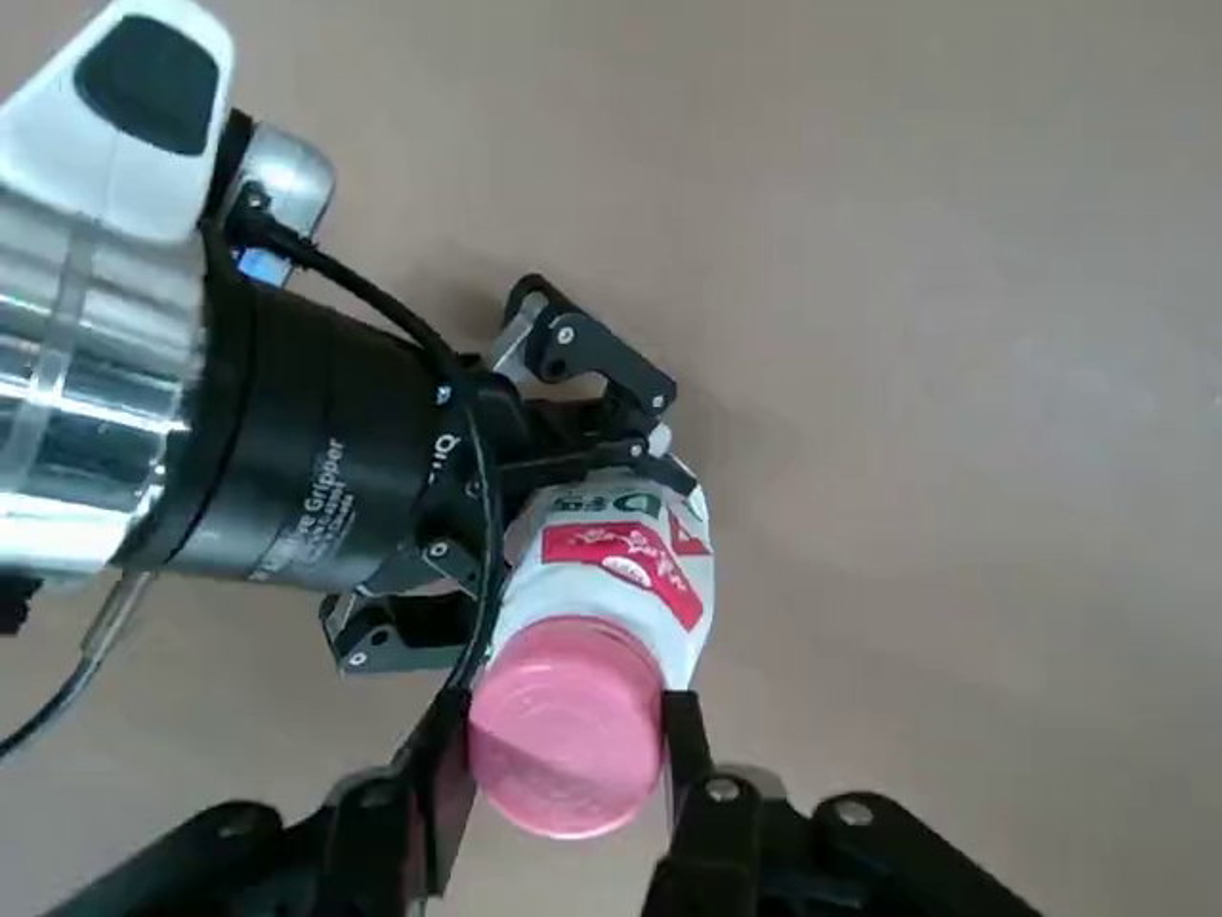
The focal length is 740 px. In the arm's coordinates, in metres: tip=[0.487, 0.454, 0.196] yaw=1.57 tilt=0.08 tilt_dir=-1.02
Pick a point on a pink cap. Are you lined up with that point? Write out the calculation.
Pink cap: at (562, 751)
Spot straight below the gripper: (573, 720)
Gap right in the picture: about 0.000 m
Gap up in the picture: about 0.002 m
Picture right, in the arm's axes = (cos(yaw), sin(yaw)) = (cos(1.57), sin(1.57)) = (0.001, 1.000)
Picture up, in the arm's axes = (-sin(yaw), cos(yaw)) = (-1.000, 0.001)
Move = gap right * picture right + gap up * picture up = 0.000 * (0.001, 1.000) + 0.002 * (-1.000, 0.001) = (-0.002, 0.000) m
Goal = tip + move = (0.487, 0.454) + (-0.002, 0.000) = (0.485, 0.454) m
Length of the move = sqrt((-0.002)^2 + 0.000^2) = 0.002 m
Lined up (within 0.02 m)? 0.002 < 0.02, so yes
